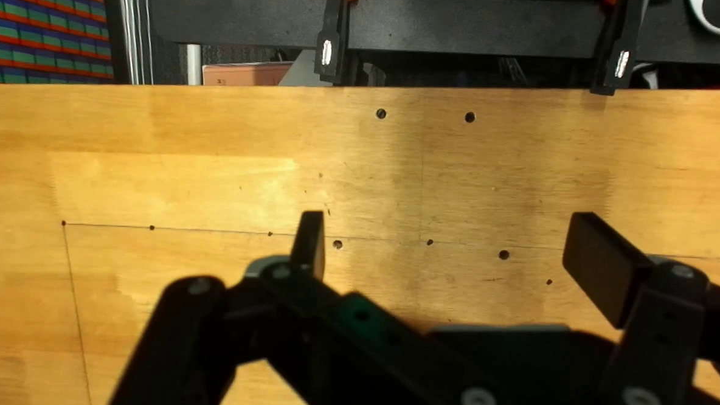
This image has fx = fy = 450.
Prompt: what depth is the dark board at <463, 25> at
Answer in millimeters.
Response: Its depth is about 409mm.

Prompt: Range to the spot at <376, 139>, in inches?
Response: Close to 16.9in.

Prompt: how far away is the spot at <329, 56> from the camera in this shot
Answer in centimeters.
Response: 40.4cm.

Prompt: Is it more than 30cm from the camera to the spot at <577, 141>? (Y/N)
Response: Y

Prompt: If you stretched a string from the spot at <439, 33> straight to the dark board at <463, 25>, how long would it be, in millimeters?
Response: Looks like 22mm.

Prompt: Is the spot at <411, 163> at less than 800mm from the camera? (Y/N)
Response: Y

